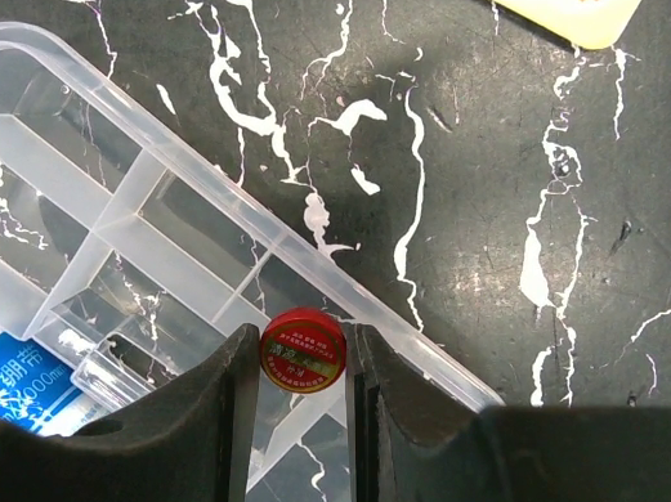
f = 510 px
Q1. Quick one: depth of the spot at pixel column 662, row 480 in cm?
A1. 3.0

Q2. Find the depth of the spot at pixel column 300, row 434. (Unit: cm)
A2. 18.9

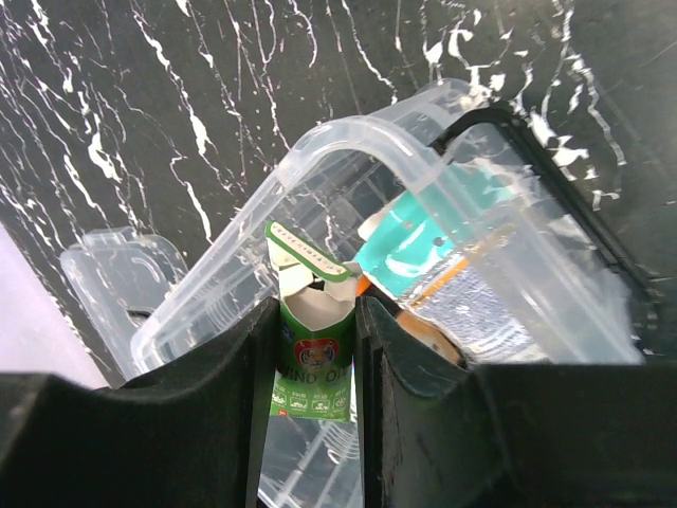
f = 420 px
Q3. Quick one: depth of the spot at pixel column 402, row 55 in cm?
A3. 21.3

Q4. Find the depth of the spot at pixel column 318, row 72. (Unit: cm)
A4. 23.7

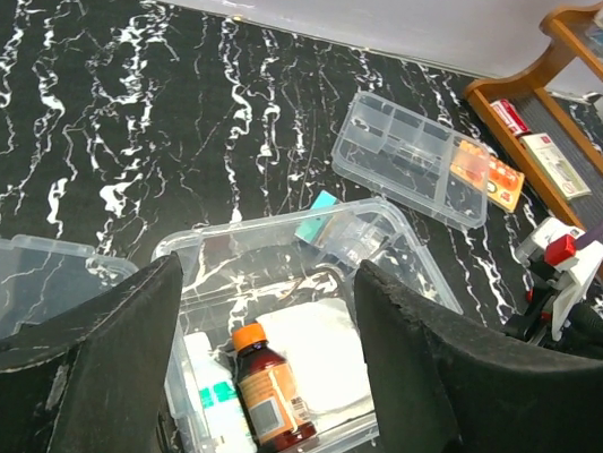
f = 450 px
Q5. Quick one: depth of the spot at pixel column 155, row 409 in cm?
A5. 11.8

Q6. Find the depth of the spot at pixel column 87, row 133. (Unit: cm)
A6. 45.8

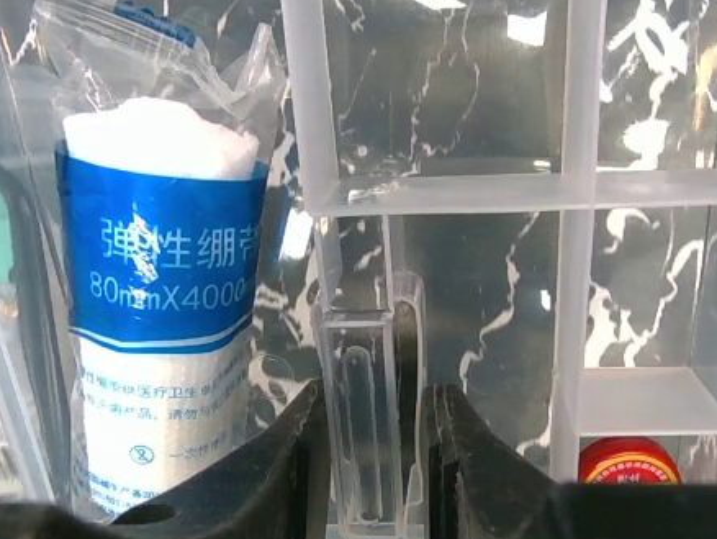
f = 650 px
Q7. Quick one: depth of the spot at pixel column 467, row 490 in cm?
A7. 7.8

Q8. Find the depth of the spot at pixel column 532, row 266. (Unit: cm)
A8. 21.4

